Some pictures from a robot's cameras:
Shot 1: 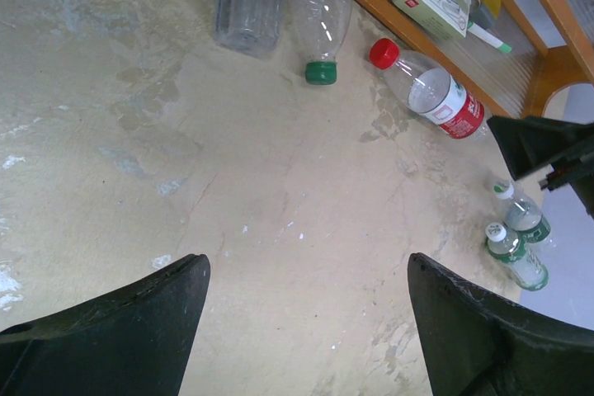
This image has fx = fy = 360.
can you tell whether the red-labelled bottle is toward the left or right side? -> Right
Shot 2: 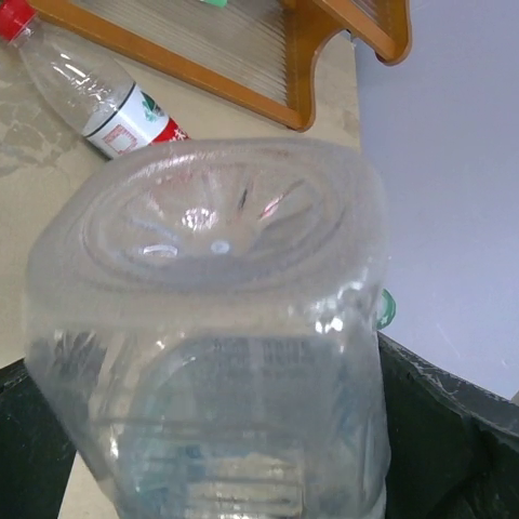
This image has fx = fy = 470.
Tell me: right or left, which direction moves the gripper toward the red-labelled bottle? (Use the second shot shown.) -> Left
